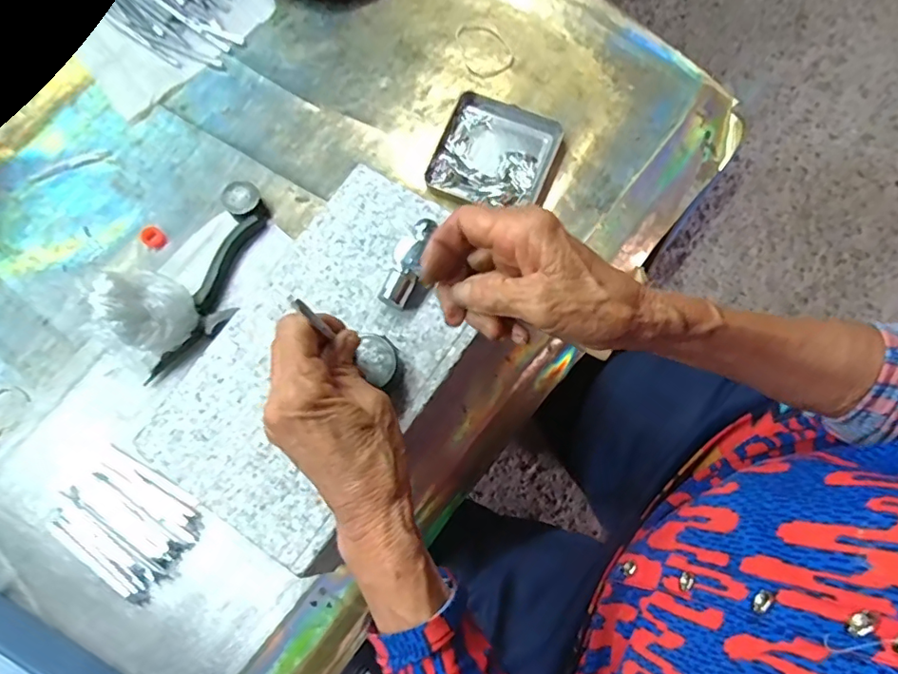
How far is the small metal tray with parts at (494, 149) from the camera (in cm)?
46.4
